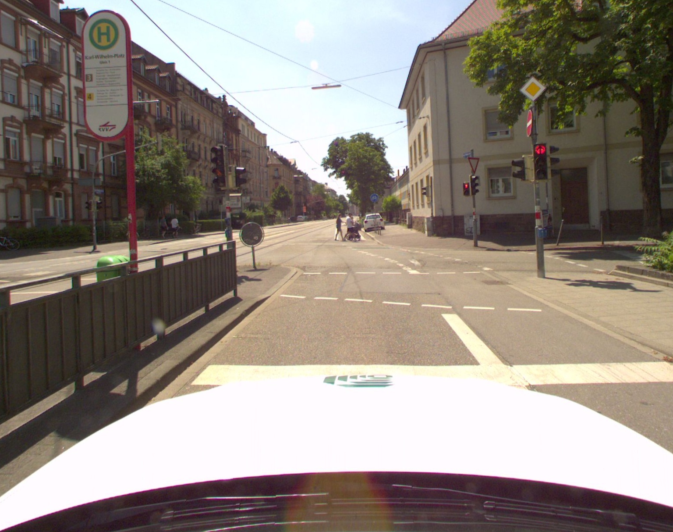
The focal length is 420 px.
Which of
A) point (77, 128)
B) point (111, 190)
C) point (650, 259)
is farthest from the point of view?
point (111, 190)

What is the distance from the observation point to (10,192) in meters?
27.5

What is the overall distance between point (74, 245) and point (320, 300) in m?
25.9

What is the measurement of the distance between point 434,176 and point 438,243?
177 inches

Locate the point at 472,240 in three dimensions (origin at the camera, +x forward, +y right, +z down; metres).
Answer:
(20.10, 6.53, -1.22)

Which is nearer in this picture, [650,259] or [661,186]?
[650,259]

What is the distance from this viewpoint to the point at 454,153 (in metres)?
22.1

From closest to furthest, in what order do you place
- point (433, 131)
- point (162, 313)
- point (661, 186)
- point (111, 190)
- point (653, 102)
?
point (162, 313), point (653, 102), point (661, 186), point (433, 131), point (111, 190)

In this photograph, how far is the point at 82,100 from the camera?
14.7 ft

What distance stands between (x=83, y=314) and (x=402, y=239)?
67.6ft

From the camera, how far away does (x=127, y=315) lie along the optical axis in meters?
4.43

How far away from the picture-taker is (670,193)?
17.6 m

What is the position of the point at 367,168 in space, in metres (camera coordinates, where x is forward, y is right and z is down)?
(52.62, 4.00, -12.20)

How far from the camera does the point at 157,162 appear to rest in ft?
118

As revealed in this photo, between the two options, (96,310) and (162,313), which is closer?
(96,310)

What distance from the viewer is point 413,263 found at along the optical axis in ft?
42.9

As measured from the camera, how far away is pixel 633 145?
18.1 m

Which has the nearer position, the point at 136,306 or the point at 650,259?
the point at 136,306

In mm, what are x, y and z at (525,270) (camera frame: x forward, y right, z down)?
(10765, 4837, 95)

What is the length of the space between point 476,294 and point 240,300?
4.35m

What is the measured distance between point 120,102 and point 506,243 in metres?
16.9

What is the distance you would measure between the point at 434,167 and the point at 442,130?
1.99 meters

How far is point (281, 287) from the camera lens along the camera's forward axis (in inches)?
363
